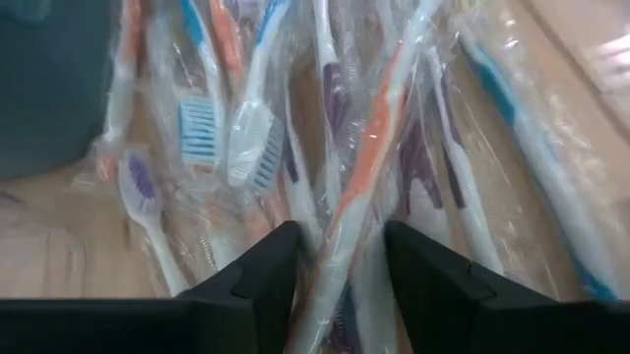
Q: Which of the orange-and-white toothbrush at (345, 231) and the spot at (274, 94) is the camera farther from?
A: spot at (274, 94)
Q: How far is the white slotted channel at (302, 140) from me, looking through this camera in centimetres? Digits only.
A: not in view
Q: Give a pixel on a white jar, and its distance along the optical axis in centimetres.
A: not found
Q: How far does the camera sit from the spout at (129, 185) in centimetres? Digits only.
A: spout not found
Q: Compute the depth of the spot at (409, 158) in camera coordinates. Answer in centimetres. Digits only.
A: 12.0
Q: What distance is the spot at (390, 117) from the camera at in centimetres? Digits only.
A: 11.4
